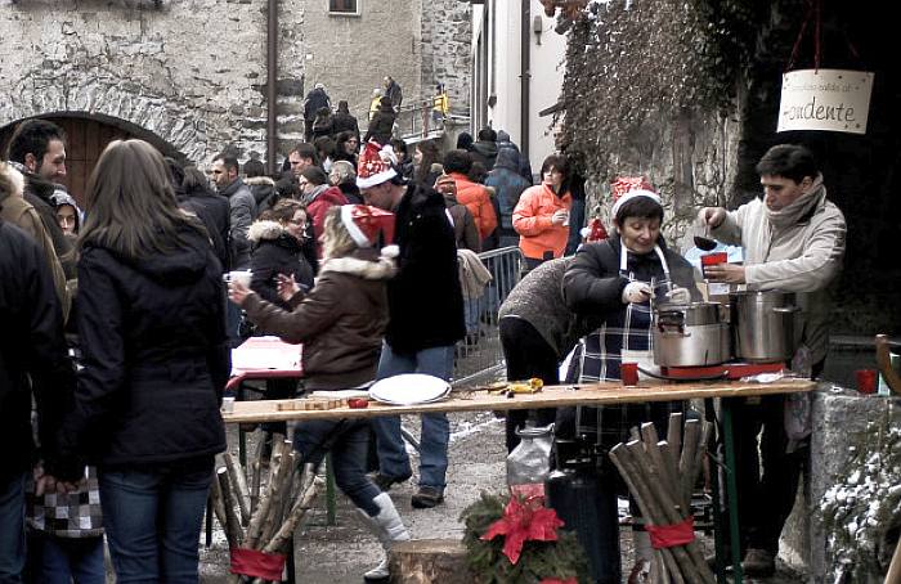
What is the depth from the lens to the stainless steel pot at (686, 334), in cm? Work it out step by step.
Edge pixels: (651, 334), (730, 334)
Real span parallel to the image plane ≈ 31.3 cm
Apparent span = 730 - 651 = 79 px
Focal length ≈ 1590 px
Depth = focal length · real span / apparent span = 1590 · 31.3 / 79 = 630.0 cm
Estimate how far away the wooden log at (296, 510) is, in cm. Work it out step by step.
Edge pixels: (319, 476), (271, 551)
Real span parallel to the image plane ≈ 33.6 cm
Apparent span = √((319 - 271)² + (551 - 476)²) = 89 px
Depth = focal length · real span / apparent span = 1590 · 33.6 / 89 = 600.3 cm
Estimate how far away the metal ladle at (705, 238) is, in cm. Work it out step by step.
Edge pixels: (705, 226), (705, 251)
Real span parallel to the image plane ≈ 10.8 cm
Apparent span = 251 - 226 = 25 px
Depth = focal length · real span / apparent span = 1590 · 10.8 / 25 = 686.9 cm
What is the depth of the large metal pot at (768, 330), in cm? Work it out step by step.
Edge pixels: (765, 290), (765, 363)
Real span parallel to the image plane ≈ 28.9 cm
Apparent span = 363 - 290 = 73 px
Depth = focal length · real span / apparent span = 1590 · 28.9 / 73 = 629.5 cm
